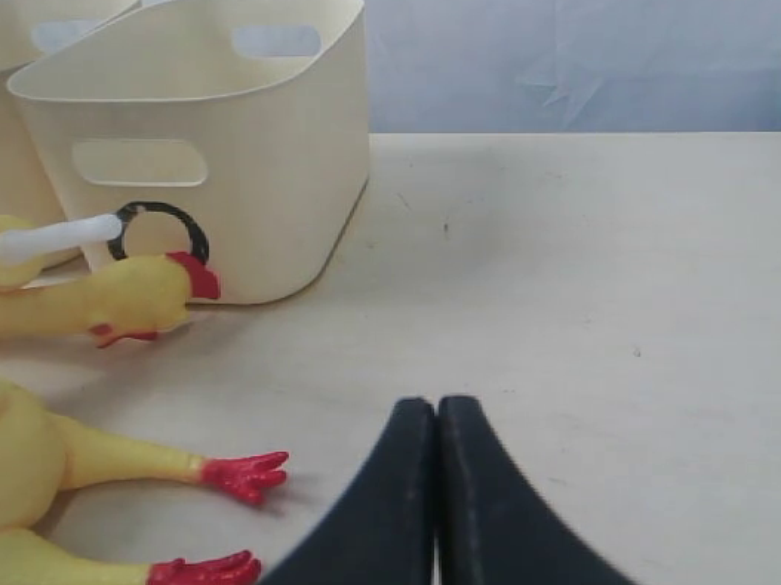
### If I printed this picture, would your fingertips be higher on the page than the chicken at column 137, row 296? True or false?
false

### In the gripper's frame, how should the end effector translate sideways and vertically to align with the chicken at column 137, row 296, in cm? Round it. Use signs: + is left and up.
[16, -9]

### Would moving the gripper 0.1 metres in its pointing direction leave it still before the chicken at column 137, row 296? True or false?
true

